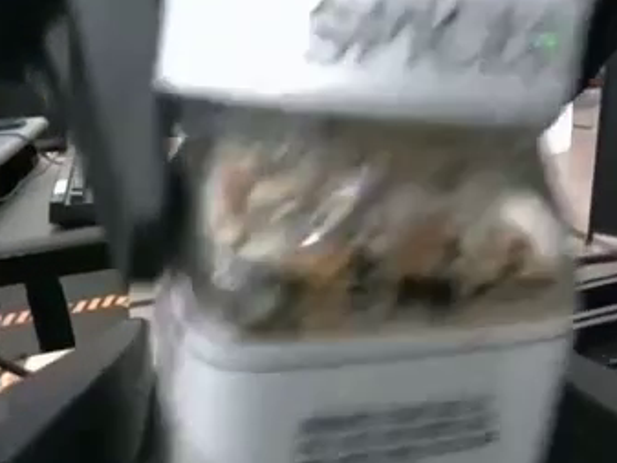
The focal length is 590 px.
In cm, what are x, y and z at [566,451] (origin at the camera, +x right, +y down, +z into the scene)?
(3.4, 2.9, 8.1)

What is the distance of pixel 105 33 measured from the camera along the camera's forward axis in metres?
0.08

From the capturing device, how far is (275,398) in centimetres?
6.6

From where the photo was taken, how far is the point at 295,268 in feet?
0.21

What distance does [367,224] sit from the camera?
2.54 inches

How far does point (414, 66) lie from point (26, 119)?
1.16 metres

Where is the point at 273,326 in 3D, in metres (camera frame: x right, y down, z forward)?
(-0.004, 0.010, 0.064)

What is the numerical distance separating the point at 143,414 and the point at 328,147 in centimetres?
5.9

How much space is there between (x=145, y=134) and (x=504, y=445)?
61mm

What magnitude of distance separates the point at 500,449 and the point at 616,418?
1.4 cm

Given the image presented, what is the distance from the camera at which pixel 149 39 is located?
3.14 inches

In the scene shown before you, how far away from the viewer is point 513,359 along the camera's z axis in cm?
7.3

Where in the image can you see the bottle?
[361,324]

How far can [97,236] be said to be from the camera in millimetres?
680

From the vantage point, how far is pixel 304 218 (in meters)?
0.06
